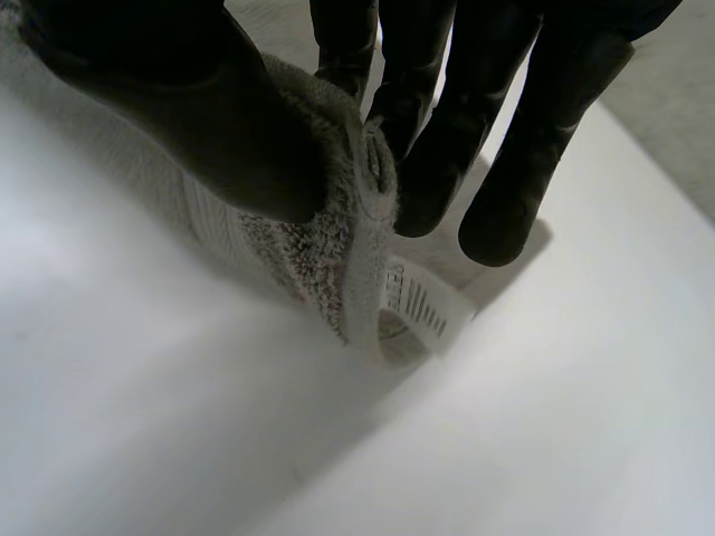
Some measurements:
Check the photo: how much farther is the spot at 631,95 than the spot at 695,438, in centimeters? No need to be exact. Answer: About 21cm
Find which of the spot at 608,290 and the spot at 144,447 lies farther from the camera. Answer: The spot at 608,290
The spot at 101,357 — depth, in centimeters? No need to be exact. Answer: About 25cm
